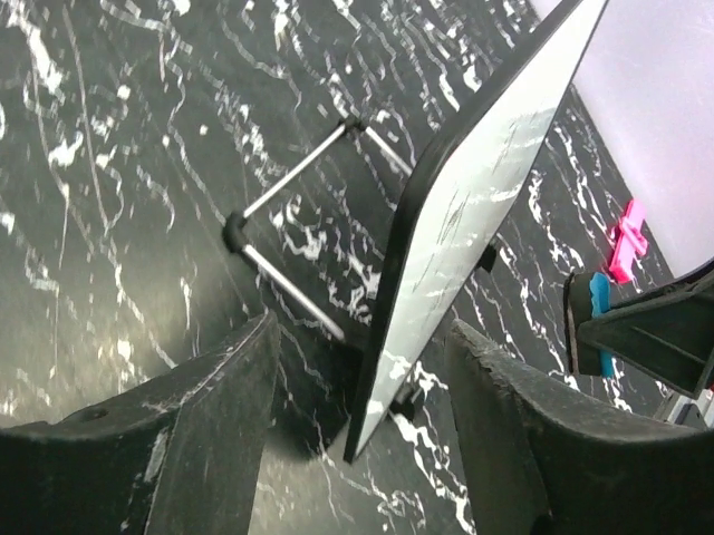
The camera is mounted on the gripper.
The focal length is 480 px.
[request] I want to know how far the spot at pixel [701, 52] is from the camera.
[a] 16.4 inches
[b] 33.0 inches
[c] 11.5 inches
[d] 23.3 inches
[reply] [d]
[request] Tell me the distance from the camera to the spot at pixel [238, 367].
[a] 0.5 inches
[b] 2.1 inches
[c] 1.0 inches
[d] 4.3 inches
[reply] [d]
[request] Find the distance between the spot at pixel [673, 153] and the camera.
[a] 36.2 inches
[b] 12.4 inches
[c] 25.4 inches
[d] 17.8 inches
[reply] [c]
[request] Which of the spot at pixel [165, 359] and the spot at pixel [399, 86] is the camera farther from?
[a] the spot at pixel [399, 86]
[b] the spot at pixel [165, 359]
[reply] [a]
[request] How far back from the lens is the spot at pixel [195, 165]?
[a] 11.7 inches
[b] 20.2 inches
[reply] [a]
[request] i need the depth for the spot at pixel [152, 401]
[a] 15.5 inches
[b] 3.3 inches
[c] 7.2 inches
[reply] [b]
